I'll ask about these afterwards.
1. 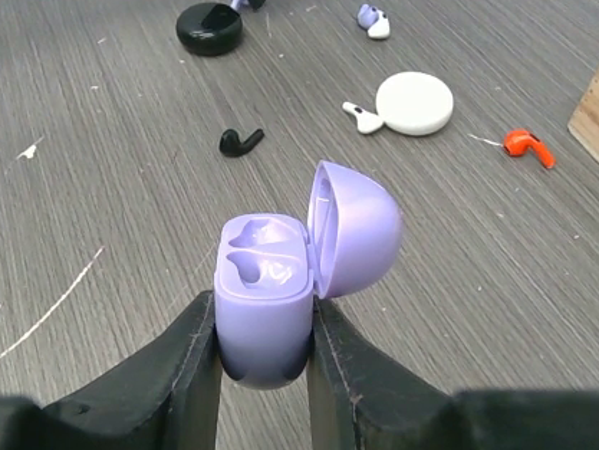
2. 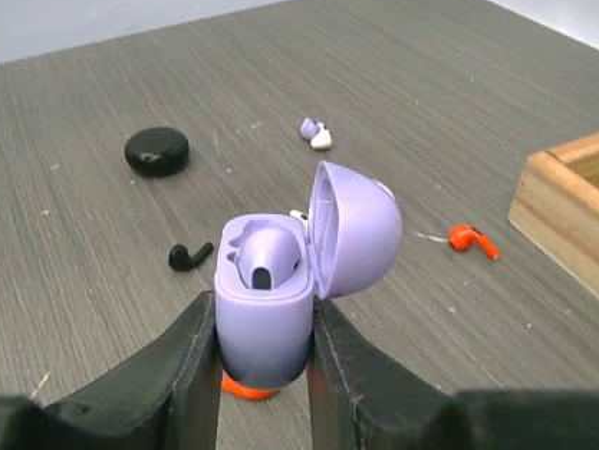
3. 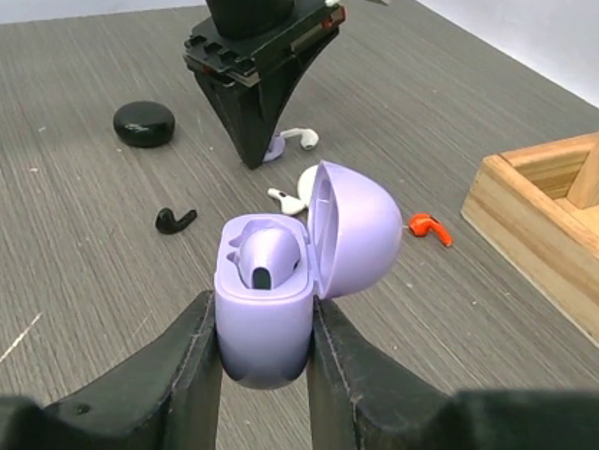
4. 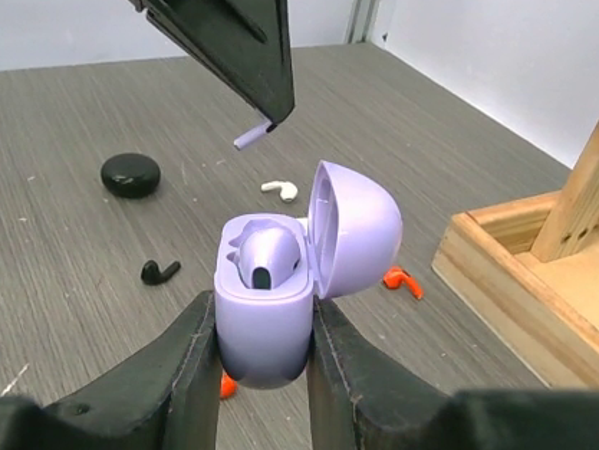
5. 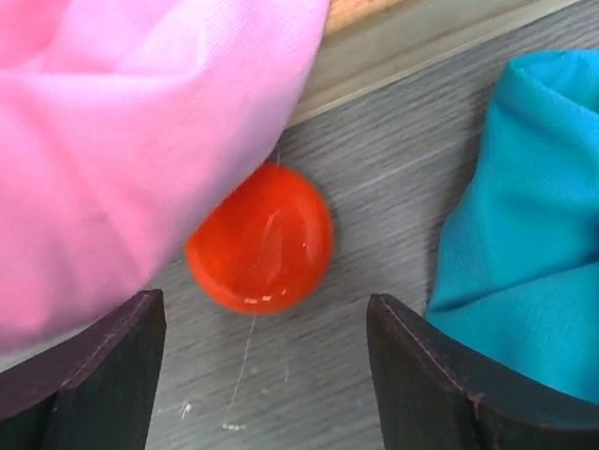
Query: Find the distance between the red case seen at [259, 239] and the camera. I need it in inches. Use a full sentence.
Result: From the look of it, the red case seen at [259, 239] is 6.9 inches from the camera.
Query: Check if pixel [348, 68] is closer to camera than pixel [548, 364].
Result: no
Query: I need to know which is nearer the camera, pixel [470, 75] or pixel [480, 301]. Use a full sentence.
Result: Looking at pixel [470, 75] and pixel [480, 301], what sits nearer the lens is pixel [480, 301].
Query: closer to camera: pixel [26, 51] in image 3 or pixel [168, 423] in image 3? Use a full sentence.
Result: Out of pixel [26, 51] in image 3 and pixel [168, 423] in image 3, closest to the camera is pixel [168, 423] in image 3.
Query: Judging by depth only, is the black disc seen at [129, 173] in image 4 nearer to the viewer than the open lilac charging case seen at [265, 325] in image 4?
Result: no
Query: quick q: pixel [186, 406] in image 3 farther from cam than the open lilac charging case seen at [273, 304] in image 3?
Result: no
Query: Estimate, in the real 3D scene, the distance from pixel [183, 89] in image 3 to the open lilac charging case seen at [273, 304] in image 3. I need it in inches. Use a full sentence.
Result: A straight line from pixel [183, 89] in image 3 to the open lilac charging case seen at [273, 304] in image 3 would be 17.8 inches long.
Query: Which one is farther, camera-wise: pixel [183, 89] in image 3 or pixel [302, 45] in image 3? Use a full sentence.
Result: Comparing how far pixel [183, 89] in image 3 and pixel [302, 45] in image 3 are from the camera, the farther is pixel [183, 89] in image 3.
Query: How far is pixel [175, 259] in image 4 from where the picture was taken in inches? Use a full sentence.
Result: Pixel [175, 259] in image 4 is at a depth of 16.3 inches.
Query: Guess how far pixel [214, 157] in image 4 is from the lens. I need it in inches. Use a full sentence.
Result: Pixel [214, 157] in image 4 lies at roughly 21.0 inches from the camera.
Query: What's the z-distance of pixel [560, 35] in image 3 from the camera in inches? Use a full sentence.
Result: Pixel [560, 35] in image 3 lies at roughly 25.9 inches from the camera.
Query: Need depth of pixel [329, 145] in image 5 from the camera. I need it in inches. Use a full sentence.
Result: The camera's distance to pixel [329, 145] in image 5 comes out to 7.7 inches.
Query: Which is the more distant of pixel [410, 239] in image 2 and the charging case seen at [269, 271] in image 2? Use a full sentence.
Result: Between pixel [410, 239] in image 2 and the charging case seen at [269, 271] in image 2, the more distant from the lens is pixel [410, 239] in image 2.
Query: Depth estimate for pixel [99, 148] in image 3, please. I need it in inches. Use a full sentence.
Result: The depth of pixel [99, 148] in image 3 is 17.2 inches.
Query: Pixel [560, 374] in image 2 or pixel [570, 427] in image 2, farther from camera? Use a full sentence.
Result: Out of pixel [560, 374] in image 2 and pixel [570, 427] in image 2, the one further from the camera is pixel [560, 374] in image 2.
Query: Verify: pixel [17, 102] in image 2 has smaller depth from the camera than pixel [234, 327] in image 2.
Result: no
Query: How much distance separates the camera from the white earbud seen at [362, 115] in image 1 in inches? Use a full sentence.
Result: Measured from the camera, the white earbud seen at [362, 115] in image 1 is 14.4 inches away.
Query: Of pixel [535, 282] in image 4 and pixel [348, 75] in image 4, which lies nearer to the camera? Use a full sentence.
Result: Comparing pixel [535, 282] in image 4 with pixel [348, 75] in image 4, the nearer to the camera is pixel [535, 282] in image 4.
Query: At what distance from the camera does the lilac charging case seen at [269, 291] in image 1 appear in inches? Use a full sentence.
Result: Seen from the camera, the lilac charging case seen at [269, 291] in image 1 lies at a depth of 4.3 inches.
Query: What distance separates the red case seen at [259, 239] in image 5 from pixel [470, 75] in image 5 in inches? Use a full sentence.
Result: In the real scene, the red case seen at [259, 239] in image 5 and pixel [470, 75] in image 5 are separated by 3.5 inches, point to point.
